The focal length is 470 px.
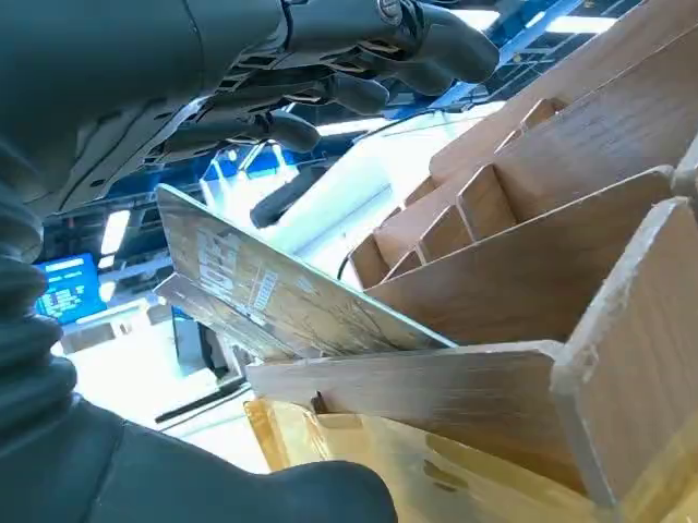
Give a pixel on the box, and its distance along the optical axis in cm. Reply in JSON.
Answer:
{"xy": [586, 263], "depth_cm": 8.4}

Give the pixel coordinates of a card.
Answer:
(271, 295)

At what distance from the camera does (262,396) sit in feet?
0.71

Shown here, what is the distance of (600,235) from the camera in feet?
0.26

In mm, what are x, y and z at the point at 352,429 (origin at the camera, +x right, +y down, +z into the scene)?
(1, 45, 125)

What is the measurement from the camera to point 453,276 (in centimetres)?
11.5

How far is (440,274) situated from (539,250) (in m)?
0.03

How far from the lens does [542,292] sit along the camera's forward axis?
95 mm

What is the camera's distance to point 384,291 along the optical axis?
14.1 cm

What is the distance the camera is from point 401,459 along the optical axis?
0.11 metres

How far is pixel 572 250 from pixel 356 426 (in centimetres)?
7.2

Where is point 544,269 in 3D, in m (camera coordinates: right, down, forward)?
(0.040, 0.002, 0.092)

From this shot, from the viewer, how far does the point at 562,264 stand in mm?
88

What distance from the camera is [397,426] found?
0.10 m
